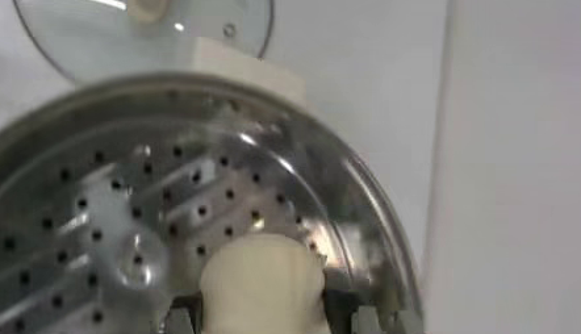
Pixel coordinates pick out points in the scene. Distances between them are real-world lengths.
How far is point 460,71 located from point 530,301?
0.317m

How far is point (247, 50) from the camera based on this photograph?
0.515 metres

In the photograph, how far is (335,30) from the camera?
0.573 meters

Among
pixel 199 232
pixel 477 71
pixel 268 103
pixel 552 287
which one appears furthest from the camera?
pixel 477 71

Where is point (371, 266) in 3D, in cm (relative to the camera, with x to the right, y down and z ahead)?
(5.5, 6.9, 30.1)

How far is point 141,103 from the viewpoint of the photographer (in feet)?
0.849

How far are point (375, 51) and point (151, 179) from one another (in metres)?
0.393

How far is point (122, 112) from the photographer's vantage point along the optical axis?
26.7cm

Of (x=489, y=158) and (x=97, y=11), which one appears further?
(x=489, y=158)

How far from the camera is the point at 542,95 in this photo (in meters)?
0.510

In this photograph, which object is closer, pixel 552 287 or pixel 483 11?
pixel 552 287

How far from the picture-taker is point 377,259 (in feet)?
0.968

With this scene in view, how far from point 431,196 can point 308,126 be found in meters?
0.366

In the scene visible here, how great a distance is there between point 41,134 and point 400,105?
1.527ft

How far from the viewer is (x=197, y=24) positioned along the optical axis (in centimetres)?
49.5

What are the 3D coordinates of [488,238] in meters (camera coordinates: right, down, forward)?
(0.225, 0.083, 0.515)

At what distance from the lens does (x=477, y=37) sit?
617mm
